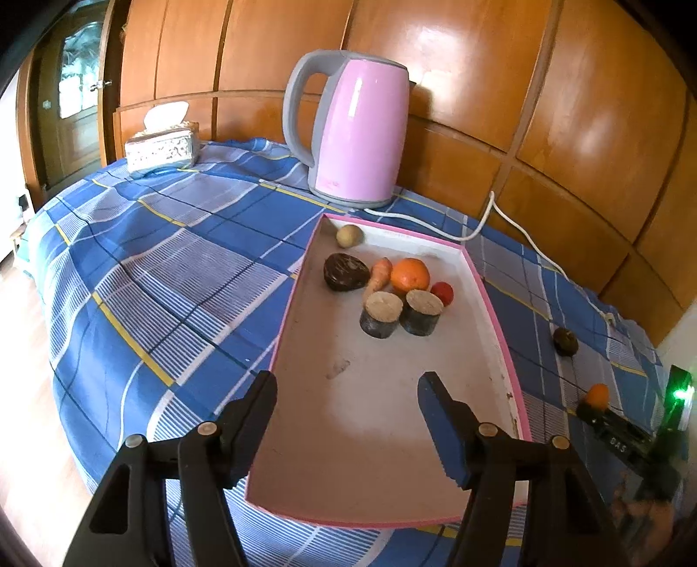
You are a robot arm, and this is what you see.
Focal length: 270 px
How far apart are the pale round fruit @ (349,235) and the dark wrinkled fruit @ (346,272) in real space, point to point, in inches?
3 in.
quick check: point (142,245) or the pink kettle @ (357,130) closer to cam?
Point (142,245).
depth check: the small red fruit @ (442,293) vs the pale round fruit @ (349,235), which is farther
The pale round fruit.
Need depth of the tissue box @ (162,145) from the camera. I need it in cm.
39 cm.
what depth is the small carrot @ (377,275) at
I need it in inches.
10 in.
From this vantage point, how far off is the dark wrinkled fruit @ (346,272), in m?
0.24 m.
